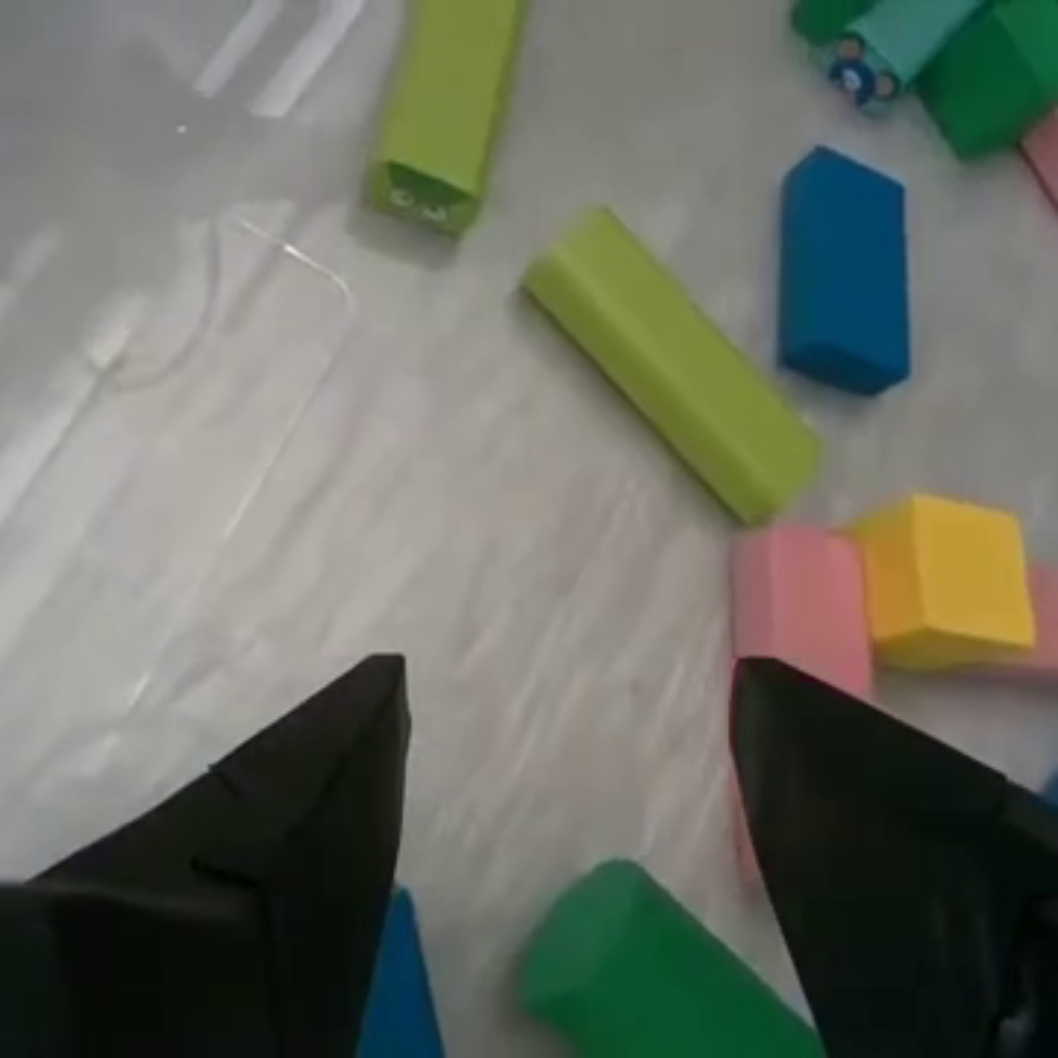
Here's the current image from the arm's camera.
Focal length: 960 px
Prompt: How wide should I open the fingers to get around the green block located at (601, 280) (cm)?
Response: 2.5cm

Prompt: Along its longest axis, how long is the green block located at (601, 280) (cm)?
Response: 7.5cm

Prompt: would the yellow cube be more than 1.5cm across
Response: Yes

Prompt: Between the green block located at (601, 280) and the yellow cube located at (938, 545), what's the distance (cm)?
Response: 8.9cm

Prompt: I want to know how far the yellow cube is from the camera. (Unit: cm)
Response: 19.3cm

